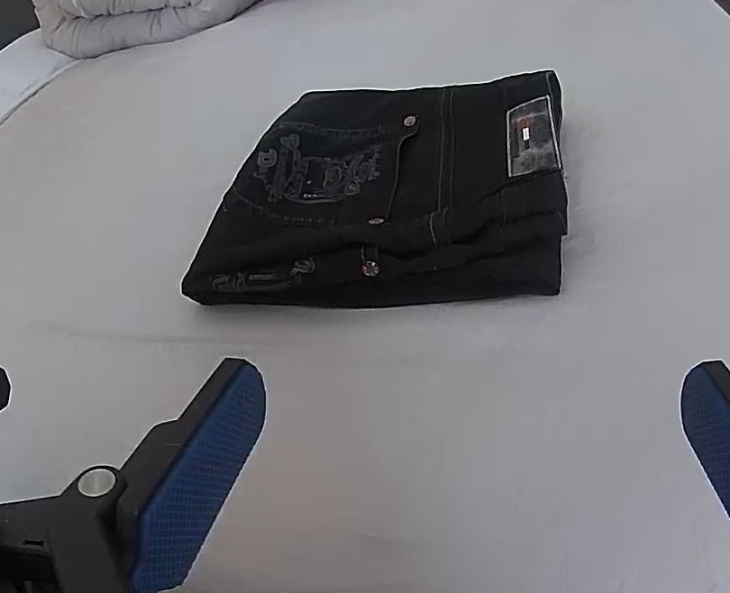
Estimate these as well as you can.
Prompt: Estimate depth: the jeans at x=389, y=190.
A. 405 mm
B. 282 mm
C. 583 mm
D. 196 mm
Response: A

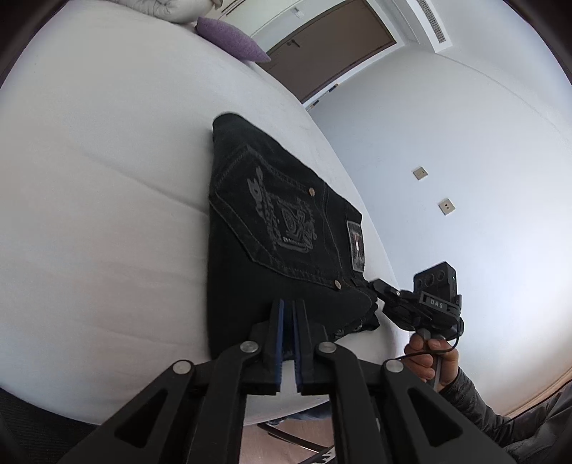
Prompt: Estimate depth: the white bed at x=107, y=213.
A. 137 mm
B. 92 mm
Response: B

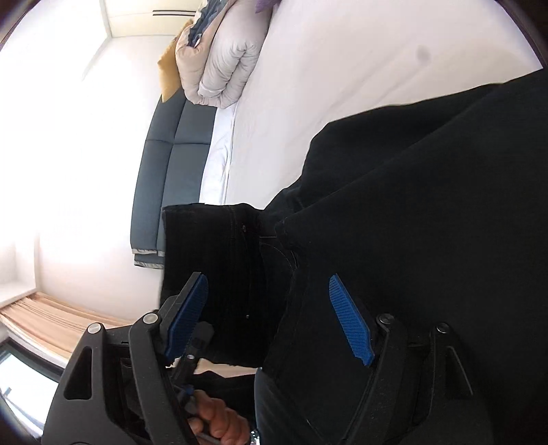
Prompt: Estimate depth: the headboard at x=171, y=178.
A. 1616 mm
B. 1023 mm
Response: A

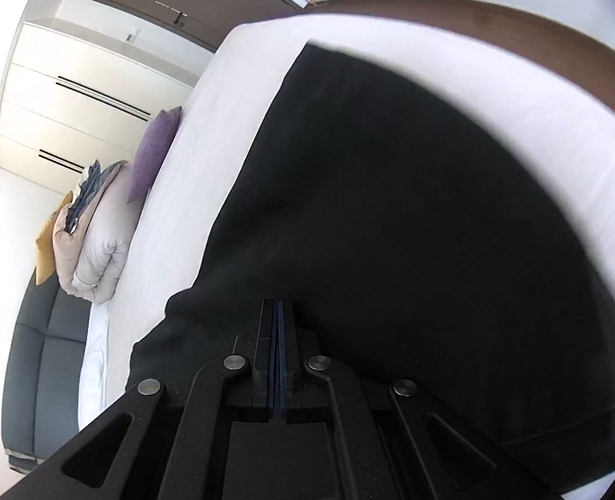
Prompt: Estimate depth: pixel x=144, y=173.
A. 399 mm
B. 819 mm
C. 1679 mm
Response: B

